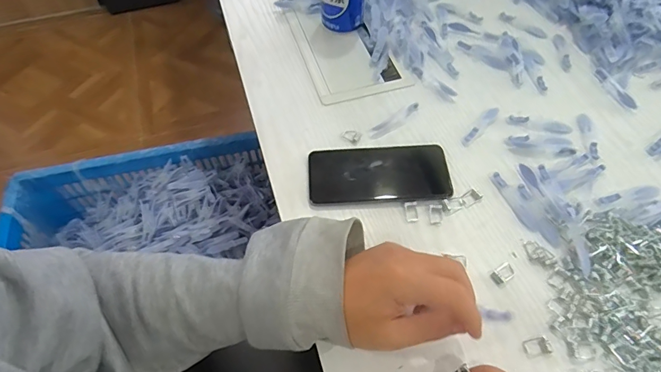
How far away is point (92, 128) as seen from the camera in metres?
1.42

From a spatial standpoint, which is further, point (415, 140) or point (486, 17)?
point (486, 17)

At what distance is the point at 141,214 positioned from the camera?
892 mm

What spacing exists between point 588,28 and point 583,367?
48.4 cm

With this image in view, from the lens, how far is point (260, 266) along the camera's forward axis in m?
0.37

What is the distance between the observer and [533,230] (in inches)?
17.61

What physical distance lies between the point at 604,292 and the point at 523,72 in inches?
12.19

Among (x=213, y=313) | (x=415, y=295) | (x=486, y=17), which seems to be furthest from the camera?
(x=486, y=17)

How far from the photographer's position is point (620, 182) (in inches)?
18.79

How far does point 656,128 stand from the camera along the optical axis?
0.52 meters

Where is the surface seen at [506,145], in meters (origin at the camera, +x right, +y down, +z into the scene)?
(0.215, -0.050, 0.509)

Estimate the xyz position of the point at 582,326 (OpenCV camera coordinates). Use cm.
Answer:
(23.5, 13.1, 38.8)

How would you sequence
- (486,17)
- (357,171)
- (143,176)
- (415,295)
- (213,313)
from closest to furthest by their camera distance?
(415,295) < (213,313) < (357,171) < (486,17) < (143,176)

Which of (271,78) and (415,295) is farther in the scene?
(271,78)

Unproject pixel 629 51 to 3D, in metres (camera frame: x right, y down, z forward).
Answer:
(0.423, -0.189, 0.588)

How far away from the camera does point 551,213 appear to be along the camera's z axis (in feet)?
1.49

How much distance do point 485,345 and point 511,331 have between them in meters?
0.03

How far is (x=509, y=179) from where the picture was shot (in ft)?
1.57

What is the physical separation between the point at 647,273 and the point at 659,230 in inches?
2.07

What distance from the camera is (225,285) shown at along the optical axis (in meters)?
0.37

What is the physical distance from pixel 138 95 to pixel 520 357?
4.951 feet

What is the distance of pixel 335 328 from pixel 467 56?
1.436 feet

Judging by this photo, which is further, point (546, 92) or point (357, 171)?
point (546, 92)
